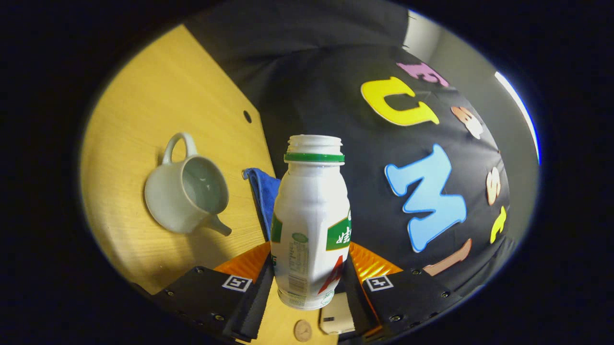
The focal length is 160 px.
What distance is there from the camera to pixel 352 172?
0.478 m

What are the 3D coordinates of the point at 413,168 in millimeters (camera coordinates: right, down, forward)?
(366, -30, 433)

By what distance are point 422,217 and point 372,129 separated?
1.306 ft

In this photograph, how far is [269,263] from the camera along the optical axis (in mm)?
96

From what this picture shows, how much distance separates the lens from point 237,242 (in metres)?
0.207

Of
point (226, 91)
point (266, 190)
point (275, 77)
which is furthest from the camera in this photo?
point (275, 77)

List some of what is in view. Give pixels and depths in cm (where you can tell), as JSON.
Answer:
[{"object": "blue cloth", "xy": [264, 191], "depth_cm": 31.9}, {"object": "bottle", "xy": [311, 225], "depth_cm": 8.2}, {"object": "table", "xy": [139, 96]}]

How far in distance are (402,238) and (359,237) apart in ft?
0.528

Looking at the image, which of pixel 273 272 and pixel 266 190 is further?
pixel 266 190

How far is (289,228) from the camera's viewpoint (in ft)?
0.280

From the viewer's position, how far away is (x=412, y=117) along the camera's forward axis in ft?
1.523

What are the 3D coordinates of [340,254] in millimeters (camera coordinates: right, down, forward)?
(23, 62, 91)

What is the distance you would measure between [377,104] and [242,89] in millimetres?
547

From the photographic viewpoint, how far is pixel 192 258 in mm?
109

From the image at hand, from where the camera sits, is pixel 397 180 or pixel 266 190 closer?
pixel 266 190

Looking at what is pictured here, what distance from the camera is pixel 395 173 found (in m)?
0.445

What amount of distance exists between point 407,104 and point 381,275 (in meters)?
0.696

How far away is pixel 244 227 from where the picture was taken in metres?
0.245
